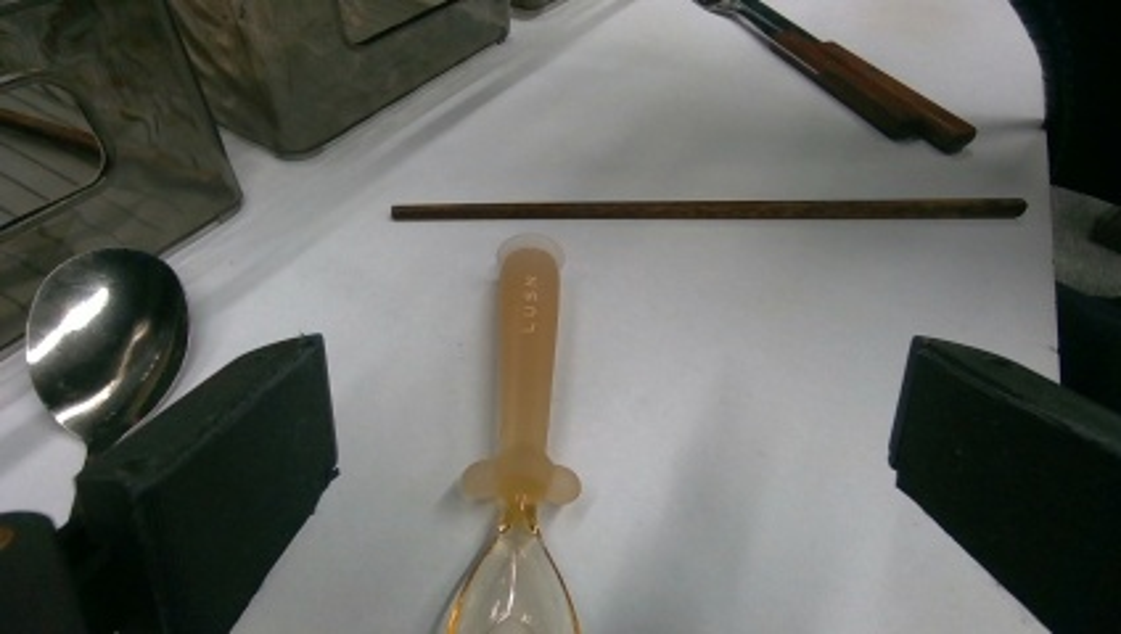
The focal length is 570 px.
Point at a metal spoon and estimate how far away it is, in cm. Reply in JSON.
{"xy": [107, 320], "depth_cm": 14.2}
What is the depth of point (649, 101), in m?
0.27
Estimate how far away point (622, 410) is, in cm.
15.7
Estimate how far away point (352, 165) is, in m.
0.22
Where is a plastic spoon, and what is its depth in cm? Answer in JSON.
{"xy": [511, 600], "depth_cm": 12.2}
